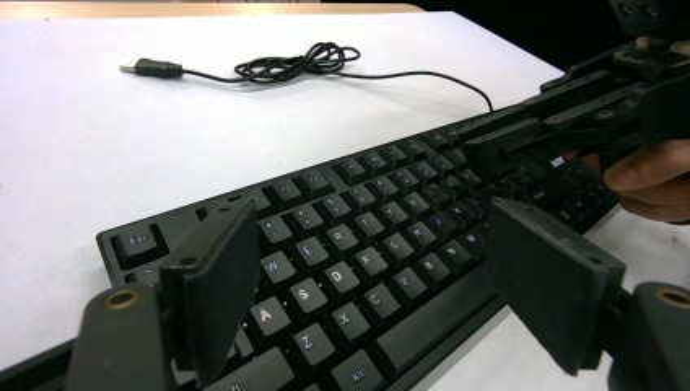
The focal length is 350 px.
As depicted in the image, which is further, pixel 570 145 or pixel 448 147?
pixel 448 147

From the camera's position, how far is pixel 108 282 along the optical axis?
162mm

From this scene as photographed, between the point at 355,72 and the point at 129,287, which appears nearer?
the point at 129,287

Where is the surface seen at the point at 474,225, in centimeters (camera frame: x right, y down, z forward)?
(8.1, 1.9, 22.0)

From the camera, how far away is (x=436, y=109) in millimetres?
353

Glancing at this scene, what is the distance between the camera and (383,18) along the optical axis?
52.0 cm

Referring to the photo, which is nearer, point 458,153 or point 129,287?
point 129,287

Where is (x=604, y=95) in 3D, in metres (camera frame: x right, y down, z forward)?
(0.137, -0.053, 0.185)

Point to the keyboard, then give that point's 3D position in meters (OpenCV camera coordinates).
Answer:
(358, 237), at (0.007, 0.022, 0.190)

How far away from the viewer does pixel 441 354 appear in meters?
0.157

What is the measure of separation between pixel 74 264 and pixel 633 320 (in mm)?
205

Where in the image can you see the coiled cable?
(300, 61)

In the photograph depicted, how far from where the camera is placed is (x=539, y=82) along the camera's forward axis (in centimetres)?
47.7

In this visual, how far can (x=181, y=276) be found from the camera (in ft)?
0.209

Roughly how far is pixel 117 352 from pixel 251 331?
0.322 ft

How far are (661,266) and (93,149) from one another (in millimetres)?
400

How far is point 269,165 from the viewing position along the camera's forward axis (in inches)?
9.50

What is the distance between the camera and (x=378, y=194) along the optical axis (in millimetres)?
214

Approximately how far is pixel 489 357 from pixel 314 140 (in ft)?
0.602
